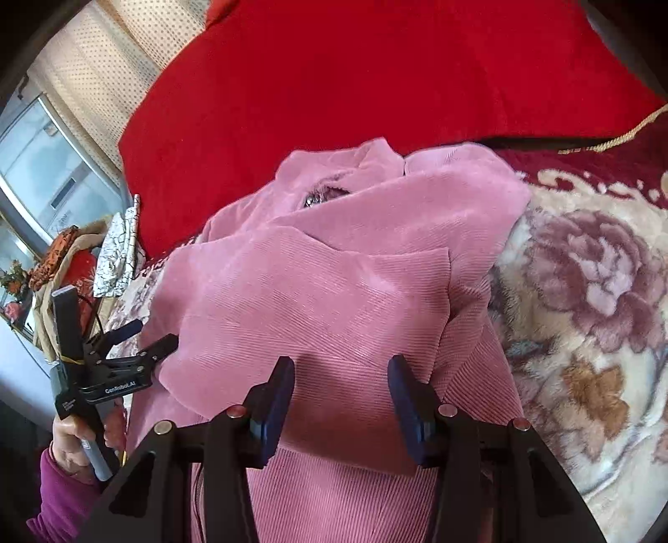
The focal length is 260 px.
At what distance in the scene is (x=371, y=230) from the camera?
162 millimetres

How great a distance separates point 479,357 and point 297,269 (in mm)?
118

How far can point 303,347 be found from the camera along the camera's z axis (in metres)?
0.135

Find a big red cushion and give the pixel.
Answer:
[375, 84]

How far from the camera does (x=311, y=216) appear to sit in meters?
0.178

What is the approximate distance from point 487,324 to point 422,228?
66 millimetres

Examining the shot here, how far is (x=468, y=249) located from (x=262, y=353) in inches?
5.09

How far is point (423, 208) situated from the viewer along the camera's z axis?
0.488 feet

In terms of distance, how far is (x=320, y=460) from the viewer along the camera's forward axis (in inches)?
4.44

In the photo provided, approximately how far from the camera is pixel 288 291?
15.6 cm

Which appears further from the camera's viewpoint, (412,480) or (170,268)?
(170,268)

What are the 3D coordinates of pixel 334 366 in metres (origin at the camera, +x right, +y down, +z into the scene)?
(-0.003, 0.038, 0.126)

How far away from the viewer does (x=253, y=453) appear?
63 millimetres

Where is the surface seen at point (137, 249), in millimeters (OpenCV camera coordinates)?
(-669, -140, 648)

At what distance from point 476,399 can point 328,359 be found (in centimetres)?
7.7

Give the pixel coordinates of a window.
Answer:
(41, 167)

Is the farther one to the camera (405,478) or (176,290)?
(176,290)

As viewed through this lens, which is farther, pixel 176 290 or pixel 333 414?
pixel 176 290

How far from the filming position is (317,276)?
15.5cm
